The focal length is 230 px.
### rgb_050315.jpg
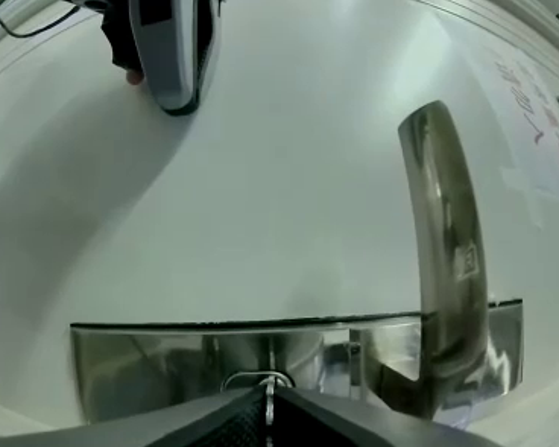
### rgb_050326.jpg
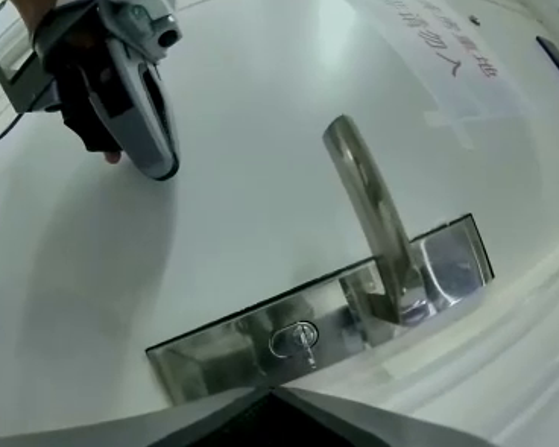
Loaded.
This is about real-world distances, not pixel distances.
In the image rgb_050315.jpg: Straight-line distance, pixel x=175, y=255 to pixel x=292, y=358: 9.4 centimeters.
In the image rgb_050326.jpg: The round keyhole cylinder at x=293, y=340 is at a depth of 16.3 centimeters.
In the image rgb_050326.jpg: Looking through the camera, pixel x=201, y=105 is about 22.9 centimeters away.
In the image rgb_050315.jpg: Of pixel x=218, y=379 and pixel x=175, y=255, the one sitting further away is pixel x=175, y=255.
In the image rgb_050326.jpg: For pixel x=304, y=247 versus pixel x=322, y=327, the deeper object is pixel x=304, y=247.
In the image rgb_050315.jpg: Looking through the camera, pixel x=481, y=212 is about 15.4 centimeters away.
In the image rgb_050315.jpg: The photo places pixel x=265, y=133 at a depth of 16.4 centimeters.
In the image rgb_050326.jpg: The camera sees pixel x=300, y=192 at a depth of 20.7 centimeters.
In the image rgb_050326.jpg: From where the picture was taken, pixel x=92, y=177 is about 21.1 centimeters away.
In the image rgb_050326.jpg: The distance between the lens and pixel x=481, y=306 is 16.6 centimeters.
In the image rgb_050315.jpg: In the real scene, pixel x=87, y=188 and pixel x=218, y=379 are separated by 16.9 centimeters, point to point.
